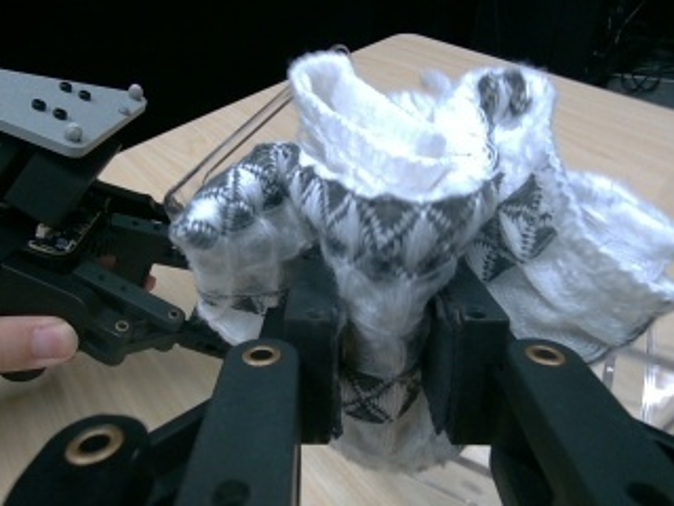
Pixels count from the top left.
If I'm looking through this camera, how far away is the spot at 255,76, in centimetres? Round it. Answer in a sentence.
It's about 123 cm away.

If I'm looking through this camera, how far away is the spot at 378,104, in centimetres? Round it. Answer in a sentence.
It's about 9 cm away.

If I'm looking through this camera, how far away is the spot at 30,420, in centimetres? Round it. Answer in a sentence.
It's about 25 cm away.

If I'm looking through this camera, how far away is the spot at 628,182, in centimetres? Round it. Answer in a sentence.
It's about 36 cm away.

If I'm looking through this camera, how far away is the spot at 367,281, in centimetres? Round it. Answer in a sentence.
It's about 8 cm away.

If I'm looking through this camera, how far away is the spot at 319,148, in centimetres? Round it. Answer in a sentence.
It's about 9 cm away.

In three-dimensional space, how far apart are the spot at 367,281 and the spot at 319,148, in centimetres? Round it. Answer in a sentence.
It's about 3 cm.

From where this photo was taken, how far away is the spot at 17,243, in centimetres? Round it. Tell me briefly.
Depth: 17 cm.

